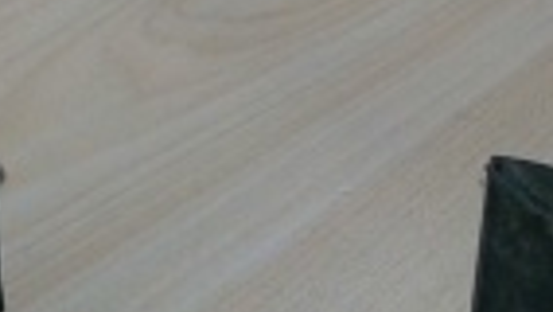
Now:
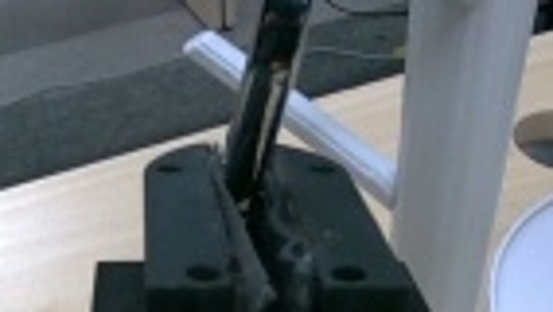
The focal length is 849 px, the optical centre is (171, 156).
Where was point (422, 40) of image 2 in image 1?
out of view
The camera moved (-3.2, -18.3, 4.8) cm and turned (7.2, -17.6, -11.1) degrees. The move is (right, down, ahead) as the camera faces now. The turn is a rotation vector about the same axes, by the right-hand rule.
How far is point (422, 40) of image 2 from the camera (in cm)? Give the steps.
Same point in image 1: out of view, so can't triangulate
Estimated depth: about 14.2 cm
